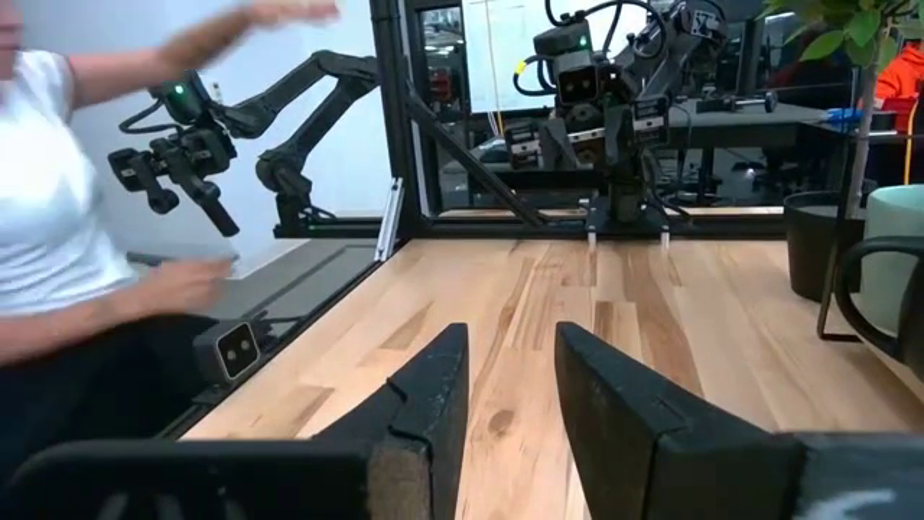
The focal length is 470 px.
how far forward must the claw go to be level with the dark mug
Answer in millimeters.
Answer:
Roughly 188 mm.
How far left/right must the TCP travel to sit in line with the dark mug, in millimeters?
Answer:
Right: 258 mm.
